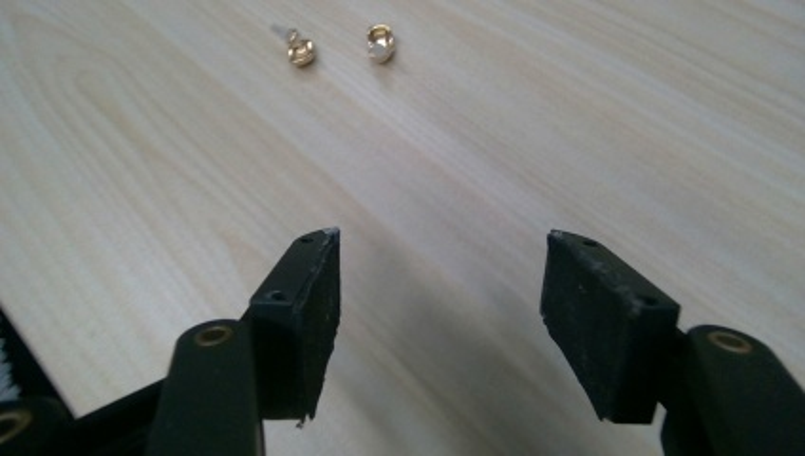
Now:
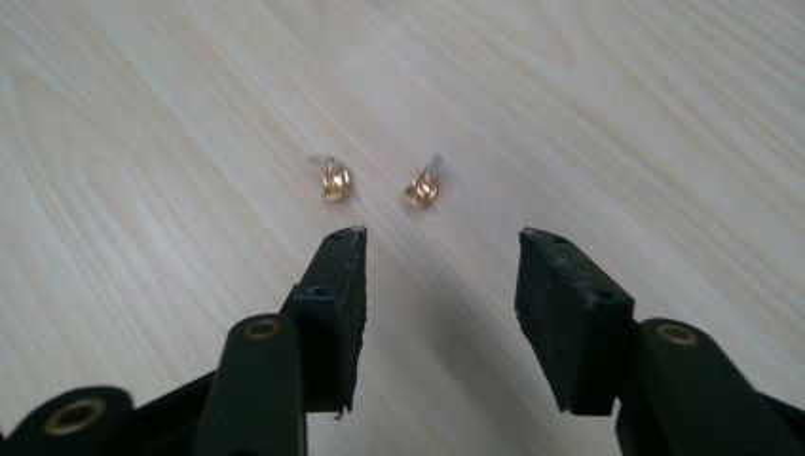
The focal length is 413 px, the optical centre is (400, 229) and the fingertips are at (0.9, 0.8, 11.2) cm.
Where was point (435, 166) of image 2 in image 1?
[392, 28]
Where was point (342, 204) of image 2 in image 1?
[308, 71]
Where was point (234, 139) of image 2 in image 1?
[207, 36]
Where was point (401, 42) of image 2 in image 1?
out of view
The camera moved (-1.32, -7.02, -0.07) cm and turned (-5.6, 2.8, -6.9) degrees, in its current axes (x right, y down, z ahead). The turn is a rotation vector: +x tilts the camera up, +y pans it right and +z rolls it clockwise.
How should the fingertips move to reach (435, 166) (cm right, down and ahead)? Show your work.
In image 1: (392, 28)
Lens distortion: small
With the camera's turn undone = (392, 28) rotated by (5.6, -2.8, 6.9) degrees = (399, -25)
Shift in y = -25 - 166 = -191 px
Pixels from centre = -25 - 229 = -254 px
Depth = (focal length * move down - pixels from centre * move ahead) / shift = (413 * (-7.02) - (-254) * (-0.07)) / (-191) = (-2899.26 - 17.78) / (-191) = -2917.04 / (-191) = 15.3 cm
Right of the camera = (x - centre x) * depth / focal length = (435 - 400) * 15.3 / 413 = 1.3 cm
Down from the camera = (y - centre y) * depth / focal length = (166 - 229) * 15.3 / 413 = -2.3 cm
From the fingertips = (right, down, depth) - fingertips = (1.3, -2.3, 15.3) - (0.9, 0.8, 11.2) = (0.4, -3.1, 4.1) cm
Between the fingers? no
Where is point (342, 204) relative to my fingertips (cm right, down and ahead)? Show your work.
In image 1: (308, 71)
Lens distortion: small
With the camera's turn undone = (308, 71) rotated by (5.6, -2.8, 6.9) degrees = (305, 9)
Shift in y = 9 - 204 = -195 px
Pixels from centre = 9 - 229 = -220 px
Depth = (focal length * move down - pixels from centre * move ahead) / shift = (413 * (-7.02) - (-220) * (-0.07)) / (-195) = (-2899.26 - 15.4) / (-195) = -2914.66 / (-195) = 14.9 cm
Right of the camera = (x - centre x) * depth / focal length = (342 - 400) * 14.9 / 413 = -2.1 cm
Down from the camera = (y - centre y) * depth / focal length = (204 - 229) * 14.9 / 413 = -0.9 cm
From the fingertips = (right, down, depth) - fingertips = (-2.1, -0.9, 14.9) - (0.9, 0.8, 11.2) = (-3.0, -1.7, 3.7) cm
Between the fingers? no
